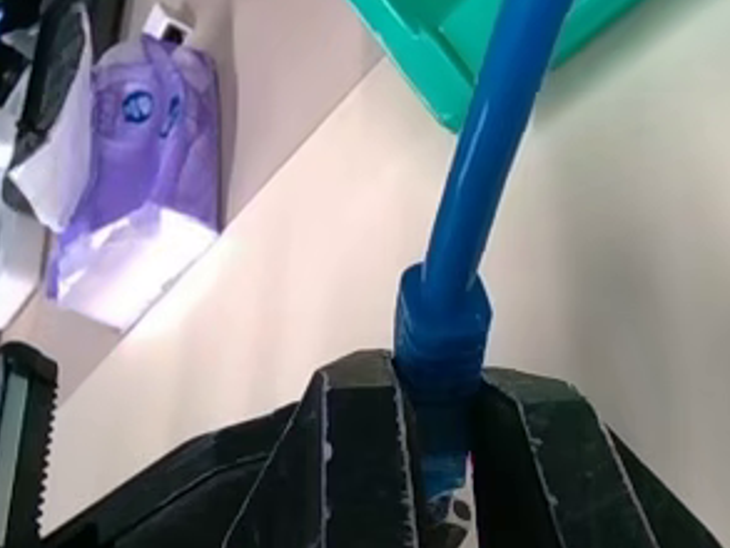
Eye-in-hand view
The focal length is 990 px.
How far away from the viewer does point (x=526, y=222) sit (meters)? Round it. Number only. 0.26
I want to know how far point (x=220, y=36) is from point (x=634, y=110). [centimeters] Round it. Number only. 32
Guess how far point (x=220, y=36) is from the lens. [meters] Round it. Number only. 0.52
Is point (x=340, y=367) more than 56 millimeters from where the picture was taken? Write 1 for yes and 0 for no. 1
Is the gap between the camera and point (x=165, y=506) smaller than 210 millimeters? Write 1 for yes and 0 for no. 1
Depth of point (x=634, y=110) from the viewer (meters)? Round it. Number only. 0.25
